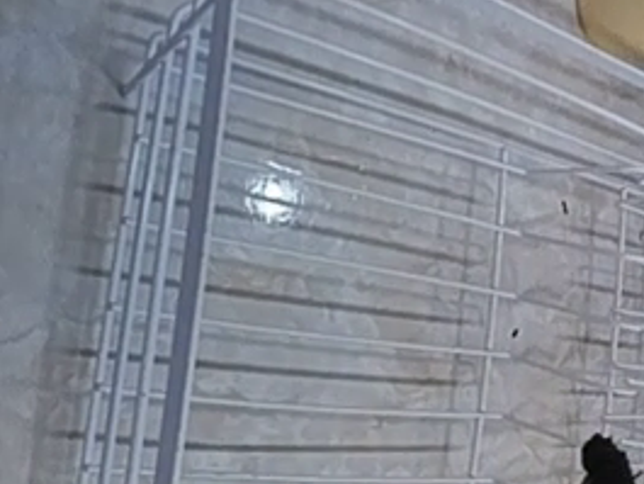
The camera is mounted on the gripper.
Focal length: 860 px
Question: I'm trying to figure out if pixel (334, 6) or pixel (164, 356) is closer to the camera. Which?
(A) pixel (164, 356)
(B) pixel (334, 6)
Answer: A

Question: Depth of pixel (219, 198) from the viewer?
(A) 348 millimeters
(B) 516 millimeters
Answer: A

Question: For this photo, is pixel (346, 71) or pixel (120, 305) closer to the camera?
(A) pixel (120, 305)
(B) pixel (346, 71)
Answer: A

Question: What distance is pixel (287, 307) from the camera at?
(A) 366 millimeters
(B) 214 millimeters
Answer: A

